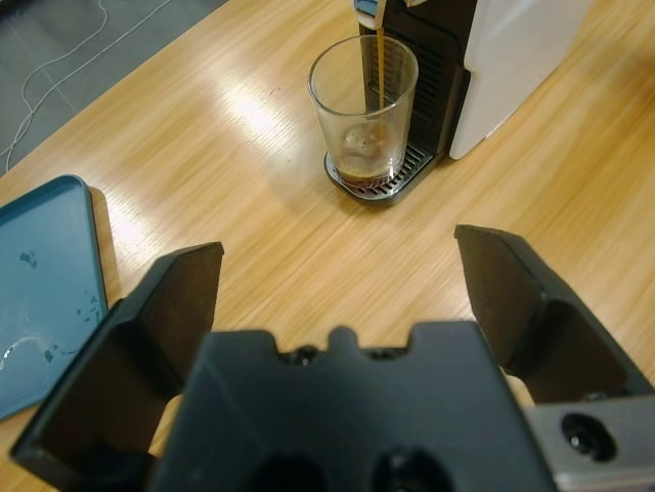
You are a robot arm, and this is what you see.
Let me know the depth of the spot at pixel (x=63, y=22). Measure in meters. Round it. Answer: 2.05 meters
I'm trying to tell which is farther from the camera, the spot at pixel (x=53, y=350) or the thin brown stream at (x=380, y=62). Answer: the spot at pixel (x=53, y=350)
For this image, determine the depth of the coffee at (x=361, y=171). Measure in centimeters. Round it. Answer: 24 centimeters
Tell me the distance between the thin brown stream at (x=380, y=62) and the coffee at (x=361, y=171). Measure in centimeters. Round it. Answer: 8 centimeters
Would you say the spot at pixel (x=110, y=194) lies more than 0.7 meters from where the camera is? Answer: no
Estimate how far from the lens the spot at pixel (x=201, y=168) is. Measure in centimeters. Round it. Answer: 33 centimeters
